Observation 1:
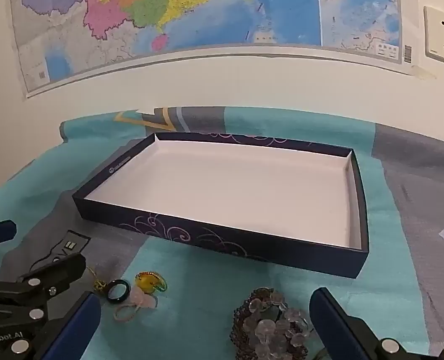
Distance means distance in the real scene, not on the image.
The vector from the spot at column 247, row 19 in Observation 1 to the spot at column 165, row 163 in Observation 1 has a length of 0.269 m.
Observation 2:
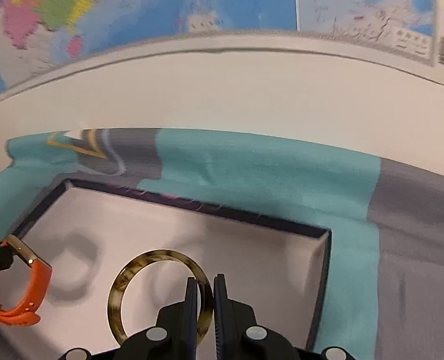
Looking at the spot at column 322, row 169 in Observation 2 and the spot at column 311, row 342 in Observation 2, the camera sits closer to the spot at column 311, row 342 in Observation 2.
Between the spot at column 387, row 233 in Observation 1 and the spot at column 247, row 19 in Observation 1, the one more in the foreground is the spot at column 387, row 233 in Observation 1.
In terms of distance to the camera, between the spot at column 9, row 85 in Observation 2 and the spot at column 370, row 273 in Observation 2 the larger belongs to the spot at column 9, row 85 in Observation 2.
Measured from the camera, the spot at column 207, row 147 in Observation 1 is 0.375 m away.
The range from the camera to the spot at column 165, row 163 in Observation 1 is 0.364 m.
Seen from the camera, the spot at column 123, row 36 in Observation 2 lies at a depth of 0.252 m.
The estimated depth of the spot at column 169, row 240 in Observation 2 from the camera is 0.220 m.
